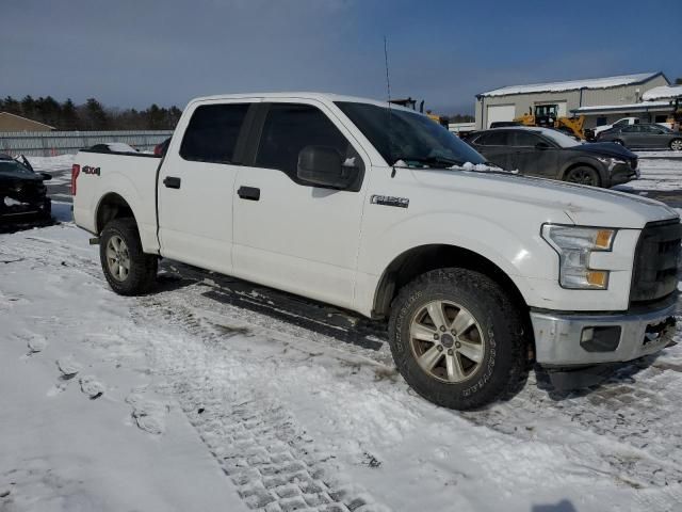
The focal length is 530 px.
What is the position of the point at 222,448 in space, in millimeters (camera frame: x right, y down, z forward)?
(-640, 1035, 2867)

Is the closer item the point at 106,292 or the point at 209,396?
the point at 209,396

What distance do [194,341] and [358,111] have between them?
2239 mm

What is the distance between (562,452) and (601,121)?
187 feet

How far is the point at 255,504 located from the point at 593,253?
2.09 meters

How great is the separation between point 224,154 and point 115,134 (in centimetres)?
3664

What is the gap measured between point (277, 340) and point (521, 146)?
9.64 meters

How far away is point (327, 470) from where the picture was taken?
8.83 feet

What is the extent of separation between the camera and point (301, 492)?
8.30 feet

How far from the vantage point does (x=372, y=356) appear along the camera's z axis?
13.4 ft

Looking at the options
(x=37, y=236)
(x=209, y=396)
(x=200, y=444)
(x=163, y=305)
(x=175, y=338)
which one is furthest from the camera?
(x=37, y=236)

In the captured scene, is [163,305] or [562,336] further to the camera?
[163,305]

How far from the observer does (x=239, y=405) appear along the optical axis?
10.9ft

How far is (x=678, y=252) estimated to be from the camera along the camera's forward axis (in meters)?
3.23

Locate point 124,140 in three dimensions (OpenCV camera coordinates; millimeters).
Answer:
(-15395, -8208, 37812)

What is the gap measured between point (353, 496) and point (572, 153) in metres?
11.0

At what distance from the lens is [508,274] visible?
2928 mm

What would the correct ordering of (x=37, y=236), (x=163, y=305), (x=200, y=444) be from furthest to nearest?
(x=37, y=236), (x=163, y=305), (x=200, y=444)

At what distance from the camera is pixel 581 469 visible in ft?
8.83

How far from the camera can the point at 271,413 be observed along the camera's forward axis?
3.23m

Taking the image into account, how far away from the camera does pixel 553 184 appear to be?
3.48 m

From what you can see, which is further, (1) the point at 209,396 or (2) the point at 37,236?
(2) the point at 37,236

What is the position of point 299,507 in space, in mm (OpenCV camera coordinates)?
(-187, 1145, 2430)
